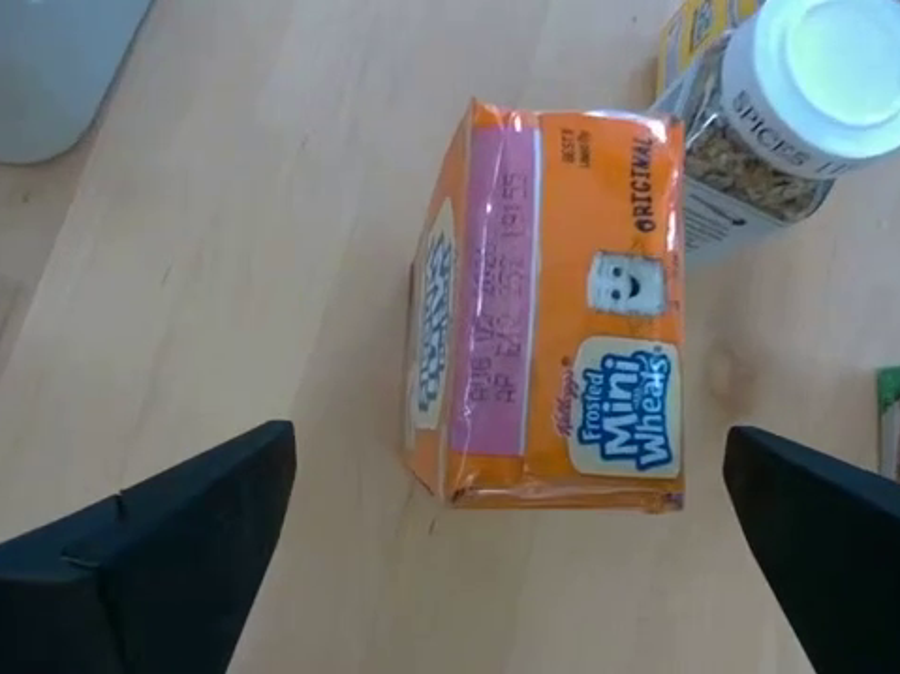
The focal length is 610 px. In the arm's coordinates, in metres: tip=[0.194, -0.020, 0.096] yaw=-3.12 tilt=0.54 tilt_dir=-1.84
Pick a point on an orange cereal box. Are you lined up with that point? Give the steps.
Orange cereal box: at (543, 421)
Going straight down, the gripper lands at: (507, 449)
Offset right in the image ≈ 0.002 m
Offset up in the image ≈ 0.004 m
Image right, in the arm's axes = (cos(yaw), sin(yaw)) = (cos(-3.12), sin(-3.12)) = (-1.000, -0.022)
Image up, in the arm's axes = (-sin(yaw), cos(yaw)) = (0.022, -1.000)
Move = offset right · image right + offset up · image up = 0.002 · (-1.000, -0.022) + 0.004 · (0.022, -1.000) = (-0.002, -0.004) m
Goal = tip + move = (0.194, -0.020) + (-0.002, -0.004) = (0.192, -0.024) m
Length of the move = √((-0.002)² + (-0.004)²) = 0.004 m
Lined up (within 0.02 m)? 0.004 < 0.02, so yes
